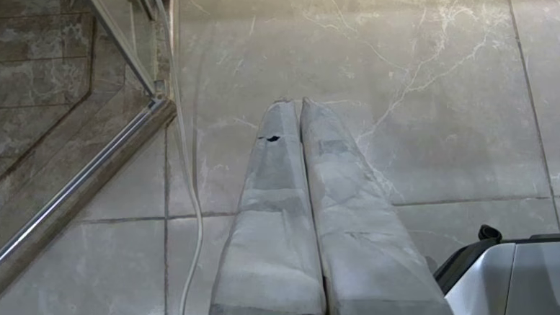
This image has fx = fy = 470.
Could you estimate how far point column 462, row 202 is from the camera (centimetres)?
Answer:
It's 65.3 centimetres away.
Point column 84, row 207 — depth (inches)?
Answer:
Looks like 24.1 inches.
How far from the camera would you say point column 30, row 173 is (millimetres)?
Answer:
596 millimetres or so.
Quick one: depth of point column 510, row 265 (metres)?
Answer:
0.451 metres.
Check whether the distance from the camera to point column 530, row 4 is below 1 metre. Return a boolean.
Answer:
True
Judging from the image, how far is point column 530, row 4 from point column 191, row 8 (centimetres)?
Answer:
Roughly 51.4 centimetres.
